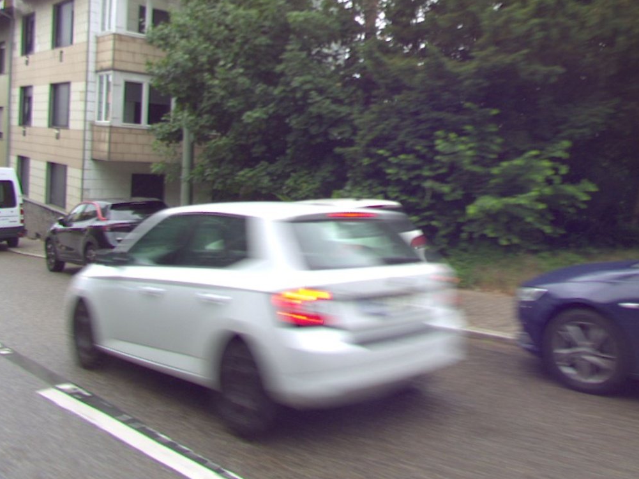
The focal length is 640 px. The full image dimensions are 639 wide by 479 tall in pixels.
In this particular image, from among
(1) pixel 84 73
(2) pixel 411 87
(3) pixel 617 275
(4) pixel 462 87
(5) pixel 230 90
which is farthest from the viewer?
(1) pixel 84 73

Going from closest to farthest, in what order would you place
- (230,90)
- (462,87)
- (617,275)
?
1. (617,275)
2. (462,87)
3. (230,90)

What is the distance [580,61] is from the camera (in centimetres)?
1048

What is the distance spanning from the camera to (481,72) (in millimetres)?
9218

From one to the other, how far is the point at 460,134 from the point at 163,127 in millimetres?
10900

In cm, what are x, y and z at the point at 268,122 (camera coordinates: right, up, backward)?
(-106, 245, -1382)

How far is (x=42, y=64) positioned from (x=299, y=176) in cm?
1506

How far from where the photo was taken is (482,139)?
986 centimetres

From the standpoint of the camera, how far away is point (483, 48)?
9.16 meters

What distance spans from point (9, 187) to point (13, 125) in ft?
25.3

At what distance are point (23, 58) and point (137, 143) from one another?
9897mm

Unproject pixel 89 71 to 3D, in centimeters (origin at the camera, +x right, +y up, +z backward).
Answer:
(-714, 519, -2089)

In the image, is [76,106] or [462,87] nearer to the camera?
[462,87]

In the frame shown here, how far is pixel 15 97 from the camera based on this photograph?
27685 mm

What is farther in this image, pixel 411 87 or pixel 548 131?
pixel 411 87

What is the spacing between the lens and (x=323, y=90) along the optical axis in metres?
12.6

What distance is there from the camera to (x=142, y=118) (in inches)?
808

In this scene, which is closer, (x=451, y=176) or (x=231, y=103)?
(x=451, y=176)

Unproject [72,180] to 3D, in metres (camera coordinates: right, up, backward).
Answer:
(-7.91, 1.91, -21.92)

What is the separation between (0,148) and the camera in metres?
29.6

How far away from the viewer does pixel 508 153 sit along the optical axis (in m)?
10.4

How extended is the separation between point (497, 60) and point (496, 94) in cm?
170

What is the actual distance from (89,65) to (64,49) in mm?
3141
